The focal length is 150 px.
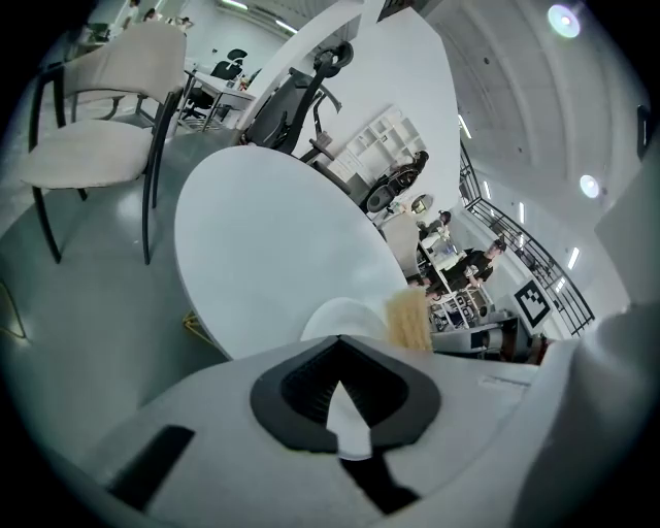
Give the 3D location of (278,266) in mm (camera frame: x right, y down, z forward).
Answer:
(-57, 4, 148)

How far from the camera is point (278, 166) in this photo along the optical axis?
0.838 feet

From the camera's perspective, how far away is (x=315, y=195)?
30.0cm

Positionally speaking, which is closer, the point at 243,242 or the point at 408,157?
the point at 243,242

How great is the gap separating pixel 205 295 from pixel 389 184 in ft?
8.31

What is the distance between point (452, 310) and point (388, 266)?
4.67 meters

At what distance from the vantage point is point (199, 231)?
0.10 meters

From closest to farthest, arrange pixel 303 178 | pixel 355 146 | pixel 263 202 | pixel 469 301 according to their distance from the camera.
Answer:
pixel 263 202 → pixel 303 178 → pixel 355 146 → pixel 469 301

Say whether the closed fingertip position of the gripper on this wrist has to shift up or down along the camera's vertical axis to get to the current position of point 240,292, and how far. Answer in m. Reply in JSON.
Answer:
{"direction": "up", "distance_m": 0.030}

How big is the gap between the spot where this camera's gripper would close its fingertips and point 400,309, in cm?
11.2

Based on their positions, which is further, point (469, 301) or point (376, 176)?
point (469, 301)

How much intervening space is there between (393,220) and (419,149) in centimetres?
260.5

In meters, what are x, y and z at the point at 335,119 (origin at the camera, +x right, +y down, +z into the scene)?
(-0.027, -2.424, 2.097)

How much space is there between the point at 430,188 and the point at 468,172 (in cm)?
321.5

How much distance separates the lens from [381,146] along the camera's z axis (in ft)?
7.82

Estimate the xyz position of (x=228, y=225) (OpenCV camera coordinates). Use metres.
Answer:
(-0.101, -0.034, 0.126)

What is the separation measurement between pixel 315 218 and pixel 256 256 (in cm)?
14.3

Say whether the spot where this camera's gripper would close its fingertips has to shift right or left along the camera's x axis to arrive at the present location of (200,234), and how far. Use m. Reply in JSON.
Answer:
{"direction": "left", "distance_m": 0.118}

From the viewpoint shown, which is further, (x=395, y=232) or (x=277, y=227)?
(x=395, y=232)

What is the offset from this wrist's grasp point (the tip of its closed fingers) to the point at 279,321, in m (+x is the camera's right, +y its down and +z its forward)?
(-0.054, -0.006, 0.006)

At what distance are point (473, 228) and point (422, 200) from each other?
3166 millimetres

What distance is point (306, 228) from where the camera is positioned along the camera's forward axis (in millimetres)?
220

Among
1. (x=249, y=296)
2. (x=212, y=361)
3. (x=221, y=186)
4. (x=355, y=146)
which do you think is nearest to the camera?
(x=249, y=296)

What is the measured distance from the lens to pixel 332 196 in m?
0.37

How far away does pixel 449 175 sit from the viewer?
109.99 inches

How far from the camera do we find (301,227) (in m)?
0.21

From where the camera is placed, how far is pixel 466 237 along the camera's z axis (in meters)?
4.66
